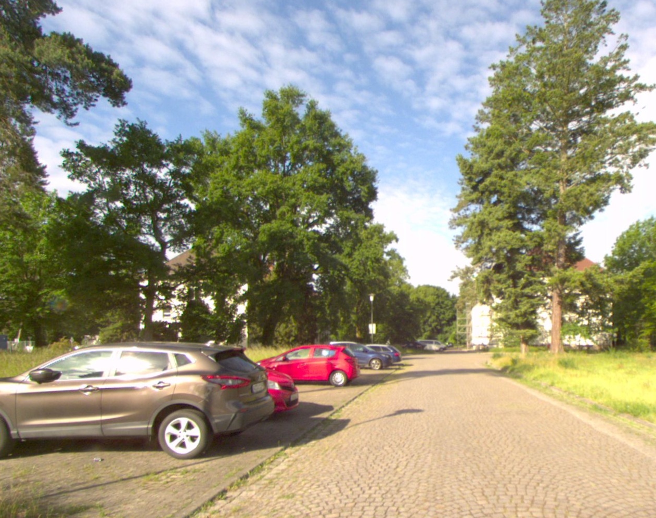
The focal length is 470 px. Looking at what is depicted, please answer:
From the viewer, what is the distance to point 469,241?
140 ft

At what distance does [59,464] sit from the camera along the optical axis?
24.4 feet

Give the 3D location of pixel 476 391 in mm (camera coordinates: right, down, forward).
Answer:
(4700, 4137, 14092)

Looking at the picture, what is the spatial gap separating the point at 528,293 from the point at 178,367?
111 ft

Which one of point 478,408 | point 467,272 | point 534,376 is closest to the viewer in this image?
point 478,408

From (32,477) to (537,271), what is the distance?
4086cm

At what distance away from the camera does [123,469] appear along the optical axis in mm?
6885

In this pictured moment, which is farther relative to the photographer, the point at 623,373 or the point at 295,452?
the point at 623,373

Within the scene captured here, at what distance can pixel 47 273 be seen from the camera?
5850cm

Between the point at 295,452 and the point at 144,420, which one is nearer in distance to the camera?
the point at 144,420

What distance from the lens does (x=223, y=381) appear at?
22.8 feet

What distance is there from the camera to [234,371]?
750 cm

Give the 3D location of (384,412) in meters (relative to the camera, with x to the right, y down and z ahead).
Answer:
(1.32, 3.57, 10.74)

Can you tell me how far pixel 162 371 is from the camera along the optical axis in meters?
7.16

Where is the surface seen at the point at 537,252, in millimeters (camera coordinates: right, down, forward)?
(18235, -872, 39220)

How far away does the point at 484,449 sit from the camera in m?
6.39

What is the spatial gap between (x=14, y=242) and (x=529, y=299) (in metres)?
47.8

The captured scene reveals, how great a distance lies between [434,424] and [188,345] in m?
41.4

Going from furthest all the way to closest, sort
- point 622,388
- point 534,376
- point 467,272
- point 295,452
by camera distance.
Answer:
point 467,272, point 534,376, point 622,388, point 295,452

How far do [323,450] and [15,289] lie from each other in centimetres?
5333

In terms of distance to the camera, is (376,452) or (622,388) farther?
(622,388)

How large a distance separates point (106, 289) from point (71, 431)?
3174cm

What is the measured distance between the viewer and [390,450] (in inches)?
266
